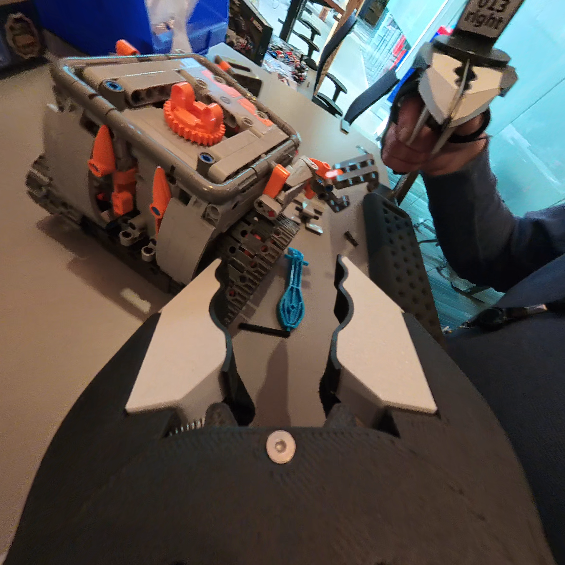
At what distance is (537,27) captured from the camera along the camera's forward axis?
6.593ft

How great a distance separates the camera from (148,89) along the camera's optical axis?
0.113 m

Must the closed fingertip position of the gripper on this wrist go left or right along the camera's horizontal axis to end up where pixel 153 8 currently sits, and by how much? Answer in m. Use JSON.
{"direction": "left", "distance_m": 0.129}

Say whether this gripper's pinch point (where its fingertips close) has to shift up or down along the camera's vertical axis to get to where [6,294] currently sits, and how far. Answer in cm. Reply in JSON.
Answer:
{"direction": "down", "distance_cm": 2.2}

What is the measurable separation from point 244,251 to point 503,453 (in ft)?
0.464

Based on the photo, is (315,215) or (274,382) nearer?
(274,382)

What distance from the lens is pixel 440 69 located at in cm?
19.5

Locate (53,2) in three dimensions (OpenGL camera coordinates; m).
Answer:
(-0.227, 0.277, -0.234)

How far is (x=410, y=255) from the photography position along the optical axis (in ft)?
1.125

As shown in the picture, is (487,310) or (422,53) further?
(487,310)

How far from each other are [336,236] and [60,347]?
29.0 cm

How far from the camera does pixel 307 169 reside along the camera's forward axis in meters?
0.161

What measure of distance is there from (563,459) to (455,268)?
1.016ft

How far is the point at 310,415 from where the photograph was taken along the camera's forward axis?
0.192 m

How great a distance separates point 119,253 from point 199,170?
103 mm

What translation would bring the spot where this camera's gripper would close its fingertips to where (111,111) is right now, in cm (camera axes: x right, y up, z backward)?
(-7.2, 5.7, 5.1)

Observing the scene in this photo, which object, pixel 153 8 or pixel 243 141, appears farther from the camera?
pixel 153 8

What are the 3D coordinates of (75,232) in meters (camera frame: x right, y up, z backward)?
(-0.154, 0.037, -0.176)

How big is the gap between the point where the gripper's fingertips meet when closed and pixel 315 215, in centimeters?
16.5

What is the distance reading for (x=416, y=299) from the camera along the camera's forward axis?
29.9 cm

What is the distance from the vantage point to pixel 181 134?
0.115 m

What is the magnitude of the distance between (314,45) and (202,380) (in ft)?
10.401

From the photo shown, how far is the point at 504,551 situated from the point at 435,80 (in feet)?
0.881

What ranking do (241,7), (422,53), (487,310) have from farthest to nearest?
(241,7) > (487,310) > (422,53)

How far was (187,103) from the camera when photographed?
116 millimetres

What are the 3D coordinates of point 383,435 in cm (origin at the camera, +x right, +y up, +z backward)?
(2.2, -3.3, -5.1)

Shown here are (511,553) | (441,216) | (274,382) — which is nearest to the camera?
(511,553)
